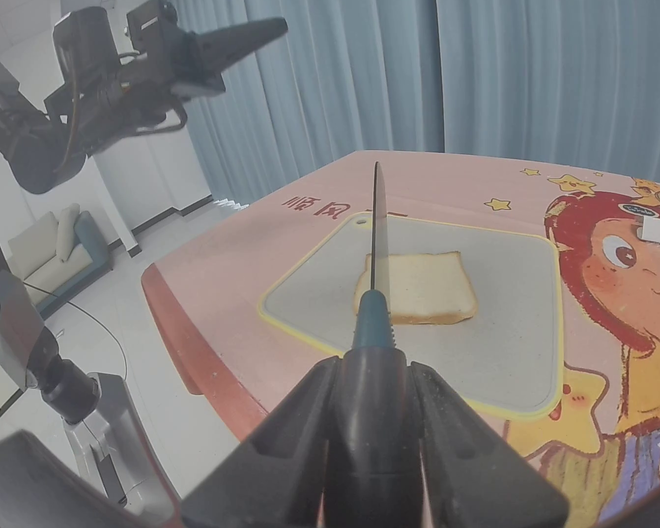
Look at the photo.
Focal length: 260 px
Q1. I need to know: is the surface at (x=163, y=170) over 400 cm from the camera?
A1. No.

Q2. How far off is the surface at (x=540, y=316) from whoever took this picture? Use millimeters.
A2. Approximately 153 mm.

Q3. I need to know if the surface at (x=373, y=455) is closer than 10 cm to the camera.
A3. Yes.

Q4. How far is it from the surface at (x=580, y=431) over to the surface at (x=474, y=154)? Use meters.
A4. Approximately 1.043 m.

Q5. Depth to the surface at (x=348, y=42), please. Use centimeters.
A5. Approximately 92.5 cm.

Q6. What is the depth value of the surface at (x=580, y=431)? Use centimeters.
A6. Approximately 8.9 cm.

